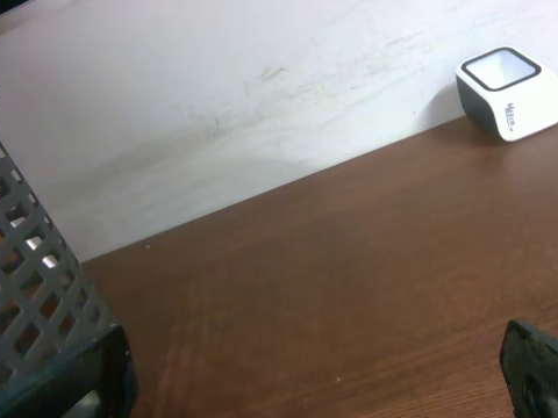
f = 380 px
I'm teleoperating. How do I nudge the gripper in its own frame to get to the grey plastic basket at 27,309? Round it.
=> Shift 22 cm left, 12 cm down and 15 cm forward.
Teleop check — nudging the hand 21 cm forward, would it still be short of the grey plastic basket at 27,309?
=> no
